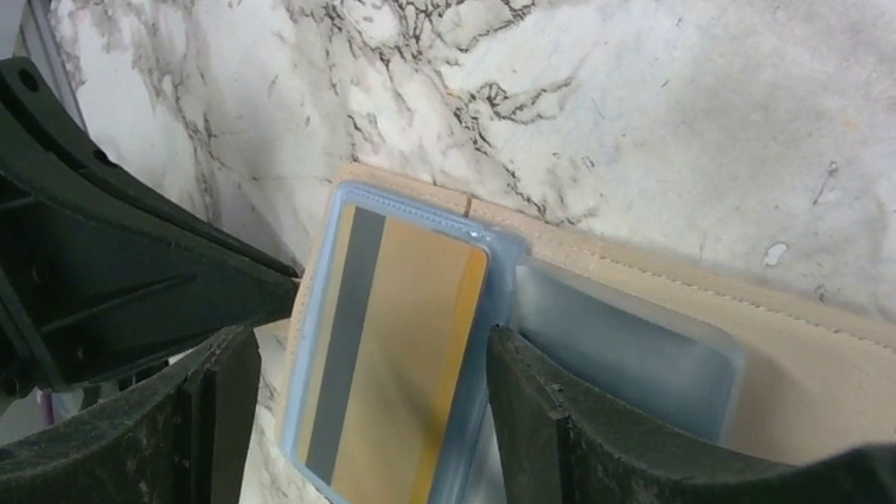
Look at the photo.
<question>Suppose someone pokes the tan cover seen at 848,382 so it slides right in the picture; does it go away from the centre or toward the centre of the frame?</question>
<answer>away from the centre</answer>
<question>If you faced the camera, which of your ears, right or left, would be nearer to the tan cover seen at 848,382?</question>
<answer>left</answer>
